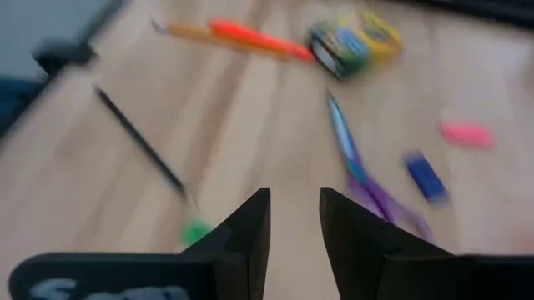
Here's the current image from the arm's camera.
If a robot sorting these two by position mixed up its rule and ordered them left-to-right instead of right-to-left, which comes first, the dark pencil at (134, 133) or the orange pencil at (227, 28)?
The dark pencil.
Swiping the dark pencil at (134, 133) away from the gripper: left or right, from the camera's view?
Left.
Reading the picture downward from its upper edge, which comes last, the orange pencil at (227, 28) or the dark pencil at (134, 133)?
The dark pencil.
